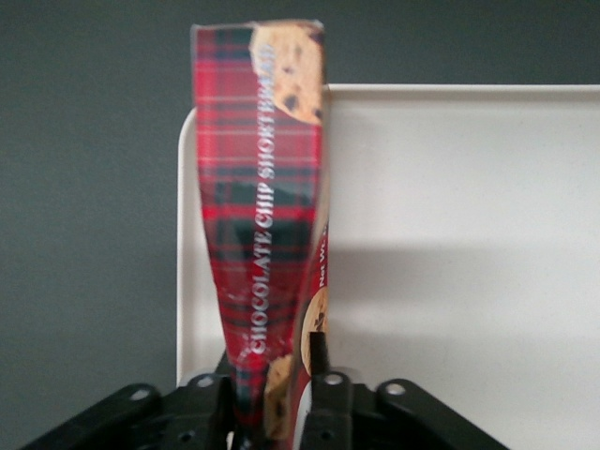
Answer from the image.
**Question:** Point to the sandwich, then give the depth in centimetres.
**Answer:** sandwich not visible

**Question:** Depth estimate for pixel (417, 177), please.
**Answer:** 18.1 cm

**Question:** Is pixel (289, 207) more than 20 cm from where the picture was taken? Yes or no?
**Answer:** no

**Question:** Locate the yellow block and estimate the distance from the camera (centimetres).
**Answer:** not found

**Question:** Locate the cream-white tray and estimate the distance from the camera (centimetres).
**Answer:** (450, 235), 18.1 cm

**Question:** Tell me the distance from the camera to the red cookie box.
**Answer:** 8.4 cm

